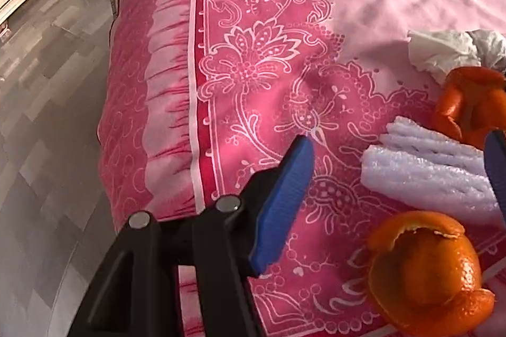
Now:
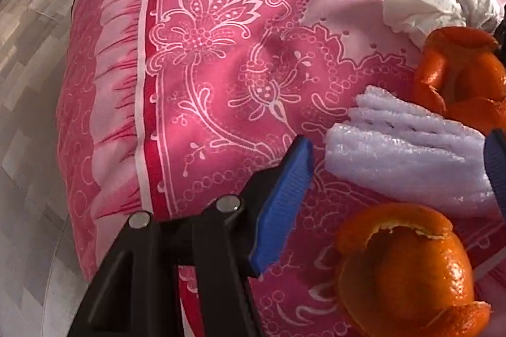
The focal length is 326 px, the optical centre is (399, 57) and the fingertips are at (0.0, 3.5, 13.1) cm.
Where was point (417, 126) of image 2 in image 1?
[437, 149]
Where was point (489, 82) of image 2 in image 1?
[499, 113]
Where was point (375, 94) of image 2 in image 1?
[403, 123]
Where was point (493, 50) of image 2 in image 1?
[503, 87]
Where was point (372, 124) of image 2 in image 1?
[400, 148]
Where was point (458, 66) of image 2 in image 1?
[473, 100]
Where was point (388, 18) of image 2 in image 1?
[413, 59]
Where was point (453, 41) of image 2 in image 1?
[469, 79]
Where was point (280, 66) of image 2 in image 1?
[319, 98]
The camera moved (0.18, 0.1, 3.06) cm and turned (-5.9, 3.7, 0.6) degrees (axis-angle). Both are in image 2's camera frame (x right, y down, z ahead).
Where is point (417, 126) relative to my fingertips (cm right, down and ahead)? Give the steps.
Same point in image 1: (437, 149)
Lens distortion: too large to triangulate
Depth by eye: about 13.6 cm
Right of the camera = (x - centre x) * depth / focal length = (417 - 399) * 13.6 / 326 = 0.8 cm
Down from the camera = (y - centre y) * depth / focal length = (126 - 57) * 13.6 / 326 = 2.9 cm
Offset = (right, down, depth) - fingertips = (0.8, 2.9, 13.6) - (0.0, 3.5, 13.1) = (0.8, -0.6, 0.5) cm
Between the fingers? maybe
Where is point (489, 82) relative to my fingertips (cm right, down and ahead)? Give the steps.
Same point in image 1: (499, 113)
Lens distortion: too large to triangulate
Depth by eye: about 16.1 cm
Right of the camera: about 4.6 cm
Down from the camera: about 1.2 cm
Offset = (right, down, depth) - fingertips = (4.6, 1.2, 16.1) - (0.0, 3.5, 13.1) = (4.6, -2.3, 3.0) cm
Between the fingers? no
